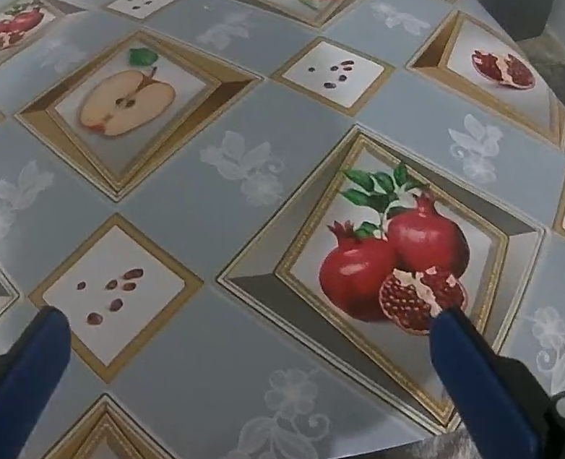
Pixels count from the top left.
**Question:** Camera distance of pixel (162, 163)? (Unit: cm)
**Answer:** about 24.6 centimeters

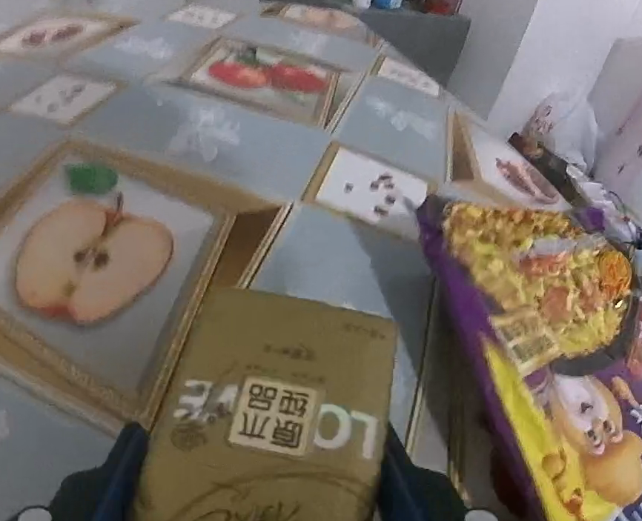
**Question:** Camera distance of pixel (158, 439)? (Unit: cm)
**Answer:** about 9.1 centimeters

